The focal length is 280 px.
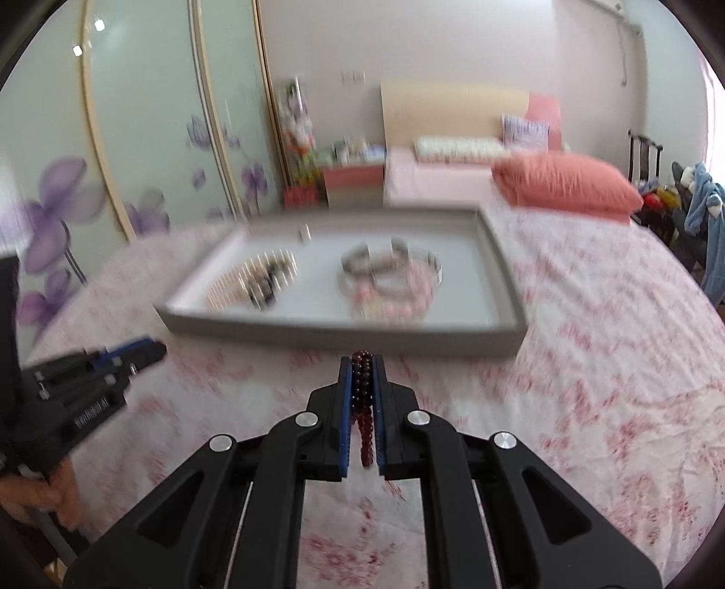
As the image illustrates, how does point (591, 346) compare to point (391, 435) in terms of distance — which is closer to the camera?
point (391, 435)

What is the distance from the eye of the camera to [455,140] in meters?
1.74

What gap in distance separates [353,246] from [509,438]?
287 mm

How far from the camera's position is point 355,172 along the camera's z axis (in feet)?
6.11

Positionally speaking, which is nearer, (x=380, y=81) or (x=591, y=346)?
(x=591, y=346)

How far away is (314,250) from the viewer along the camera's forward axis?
12.93 inches

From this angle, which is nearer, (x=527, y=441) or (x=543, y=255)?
(x=527, y=441)

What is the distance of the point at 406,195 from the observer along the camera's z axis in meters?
1.24

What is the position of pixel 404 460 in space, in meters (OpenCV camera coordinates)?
(0.011, 0.042, 0.061)

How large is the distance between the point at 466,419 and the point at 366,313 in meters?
0.12

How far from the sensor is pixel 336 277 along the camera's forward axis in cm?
28.4

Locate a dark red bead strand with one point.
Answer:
(363,394)

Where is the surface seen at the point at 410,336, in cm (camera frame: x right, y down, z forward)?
(3.2, 2.8, 18.1)

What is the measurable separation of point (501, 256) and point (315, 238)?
22.6 centimetres

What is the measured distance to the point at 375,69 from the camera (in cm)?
162.5

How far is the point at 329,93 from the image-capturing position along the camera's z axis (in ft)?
5.82

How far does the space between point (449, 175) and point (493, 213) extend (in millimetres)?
1217

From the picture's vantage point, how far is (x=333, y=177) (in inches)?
74.93
